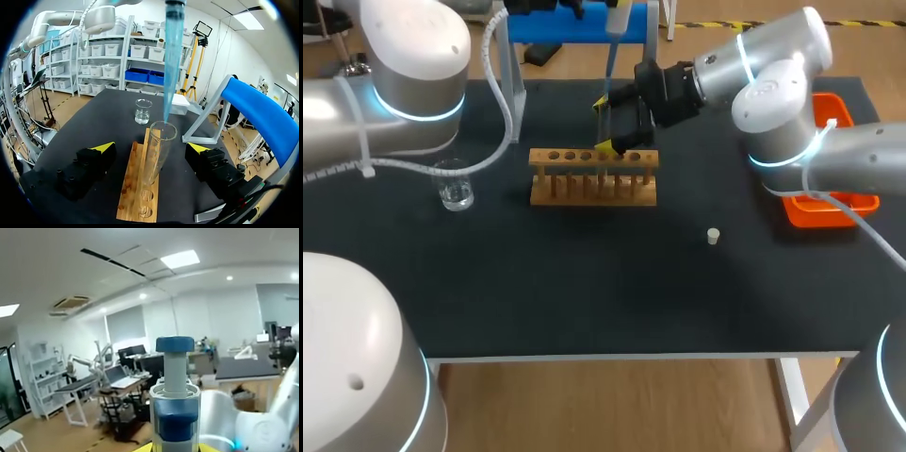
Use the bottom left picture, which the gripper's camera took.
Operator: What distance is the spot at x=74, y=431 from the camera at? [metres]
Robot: 2.632 metres
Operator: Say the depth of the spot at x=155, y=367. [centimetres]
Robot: 388.9 centimetres
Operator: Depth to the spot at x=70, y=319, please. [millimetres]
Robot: 5129 millimetres
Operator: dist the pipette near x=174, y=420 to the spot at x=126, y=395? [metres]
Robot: 3.224 metres
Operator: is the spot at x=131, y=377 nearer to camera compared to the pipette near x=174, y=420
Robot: no
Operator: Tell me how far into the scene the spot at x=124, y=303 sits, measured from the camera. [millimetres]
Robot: 5249 millimetres
